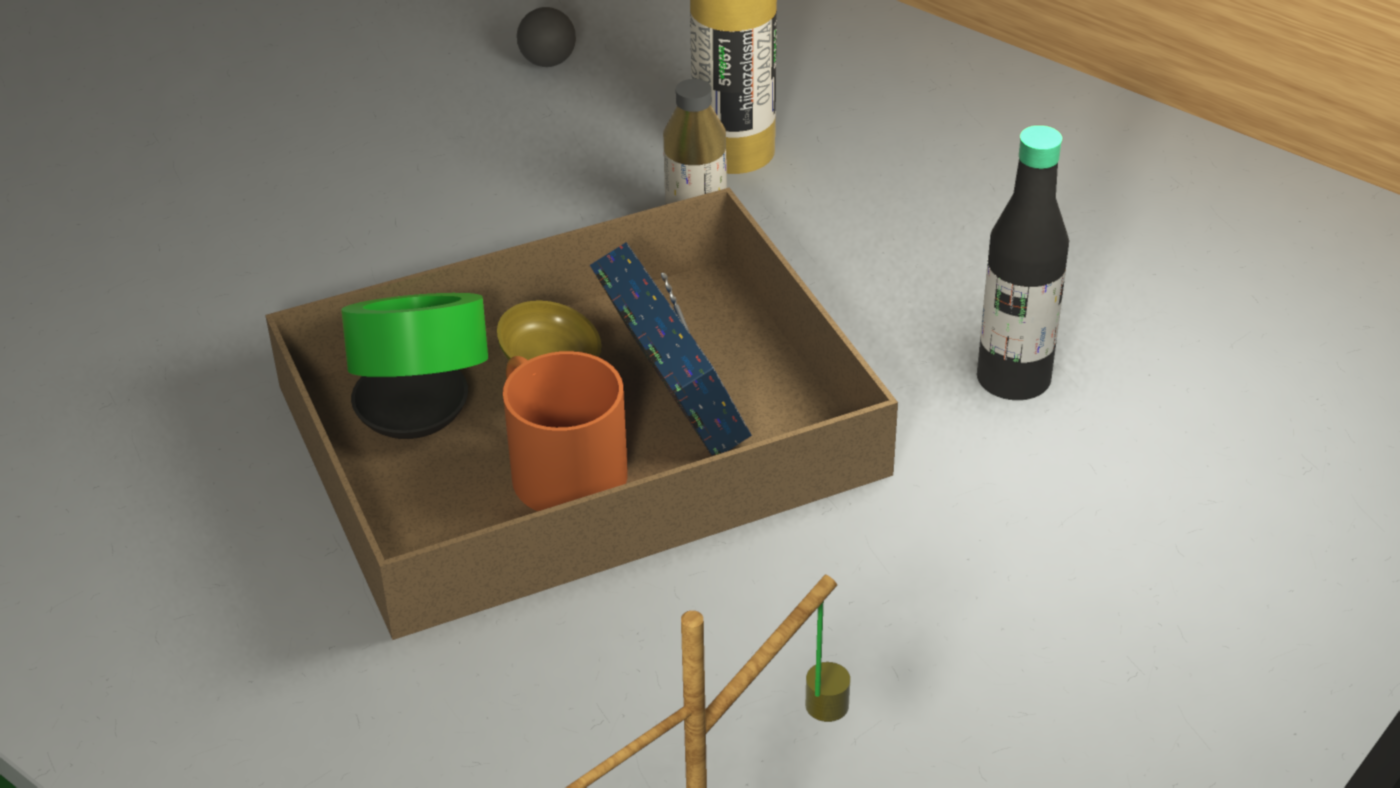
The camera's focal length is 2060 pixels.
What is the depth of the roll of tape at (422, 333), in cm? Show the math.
True span ≈ 10.6 cm
Edge pixels: (345, 341), (485, 328)
Apparent span = √((485 − 345)² + (341 − 328)²) = 141 px
Distance = focal length × true span ÷ apparent span = 2060 × 10.6 ÷ 141 = 154.9 cm
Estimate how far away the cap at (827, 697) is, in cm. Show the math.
True span ≈ 3.4 cm
Edge pixels: (826, 721), (829, 662)
Apparent span = √((829 − 826)² + (721 − 662)²) = 59 px
Distance = focal length × true span ÷ apparent span = 2060 × 3.4 ÷ 59 = 118.7 cm
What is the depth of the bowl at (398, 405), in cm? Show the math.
True span ≈ 8.7 cm
Edge pixels: (354, 409), (465, 401)
Apparent span = √((465 − 354)² + (409 − 401)²) = 111 px
Distance = focal length × true span ÷ apparent span = 2060 × 8.7 ÷ 111 = 161.5 cm
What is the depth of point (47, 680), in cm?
143.6
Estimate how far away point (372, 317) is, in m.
1.548
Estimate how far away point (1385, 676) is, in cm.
142.1
